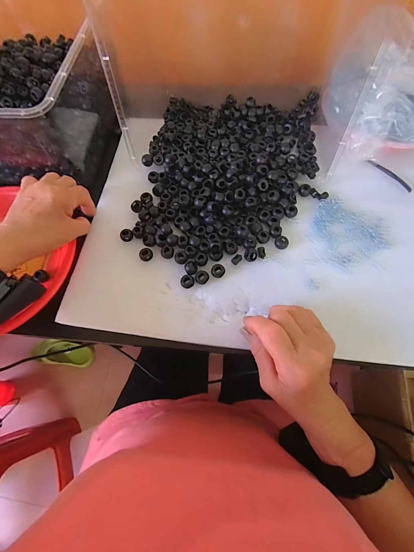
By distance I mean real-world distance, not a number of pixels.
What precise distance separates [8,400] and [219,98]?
1179 mm

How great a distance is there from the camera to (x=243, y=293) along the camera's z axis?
33.5cm

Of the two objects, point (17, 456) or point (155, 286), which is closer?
point (155, 286)

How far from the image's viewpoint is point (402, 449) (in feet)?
1.35

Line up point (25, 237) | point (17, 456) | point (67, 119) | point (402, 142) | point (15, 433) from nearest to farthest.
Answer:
point (25, 237)
point (402, 142)
point (67, 119)
point (17, 456)
point (15, 433)

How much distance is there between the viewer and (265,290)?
333 millimetres

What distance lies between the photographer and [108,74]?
1.013 feet

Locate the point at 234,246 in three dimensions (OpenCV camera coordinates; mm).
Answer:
(37, -39, 347)

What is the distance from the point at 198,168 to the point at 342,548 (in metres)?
0.43

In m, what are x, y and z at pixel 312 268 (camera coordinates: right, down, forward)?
(0.135, -0.010, 0.335)

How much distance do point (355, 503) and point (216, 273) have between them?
0.28 meters

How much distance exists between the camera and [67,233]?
32.9cm

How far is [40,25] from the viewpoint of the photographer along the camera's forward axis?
2.238ft

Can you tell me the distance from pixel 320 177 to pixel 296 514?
0.39 m

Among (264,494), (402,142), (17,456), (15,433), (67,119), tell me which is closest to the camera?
(264,494)

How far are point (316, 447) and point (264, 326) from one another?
0.479 ft

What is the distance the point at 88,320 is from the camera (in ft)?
1.10

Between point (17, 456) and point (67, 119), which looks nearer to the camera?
point (67, 119)

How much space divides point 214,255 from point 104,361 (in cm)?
88.1

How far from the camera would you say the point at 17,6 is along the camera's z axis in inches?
25.38

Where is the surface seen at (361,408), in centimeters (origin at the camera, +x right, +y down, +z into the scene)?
(29.1, 25.0, 49.4)

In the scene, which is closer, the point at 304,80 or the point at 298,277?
the point at 298,277

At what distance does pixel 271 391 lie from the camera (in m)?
0.26
